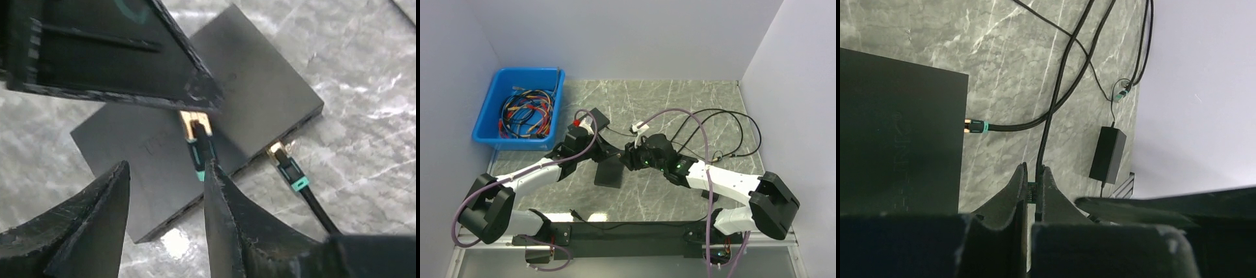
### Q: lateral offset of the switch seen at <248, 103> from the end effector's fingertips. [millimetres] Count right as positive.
+52

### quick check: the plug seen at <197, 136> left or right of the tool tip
right

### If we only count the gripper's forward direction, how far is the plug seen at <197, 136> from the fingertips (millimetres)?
25

